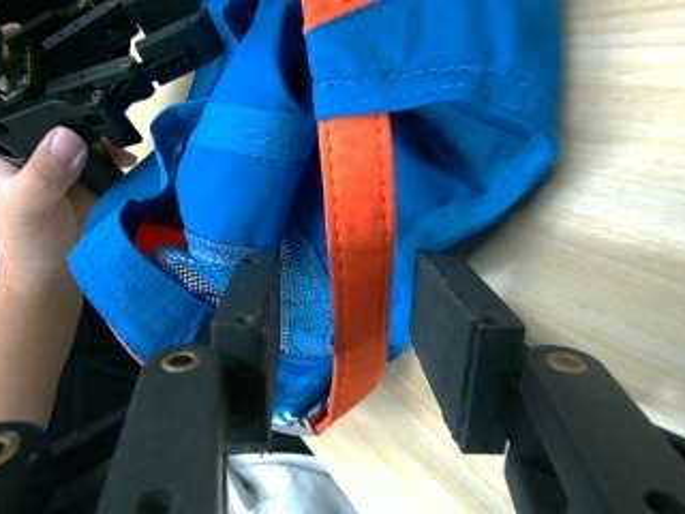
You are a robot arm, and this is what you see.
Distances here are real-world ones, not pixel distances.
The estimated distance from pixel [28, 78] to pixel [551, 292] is 0.249 m.
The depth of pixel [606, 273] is 0.094 m.
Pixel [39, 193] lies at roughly 0.233 m from the camera.
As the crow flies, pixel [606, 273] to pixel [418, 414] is 0.063 m.
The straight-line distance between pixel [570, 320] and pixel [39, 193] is 0.250 m.
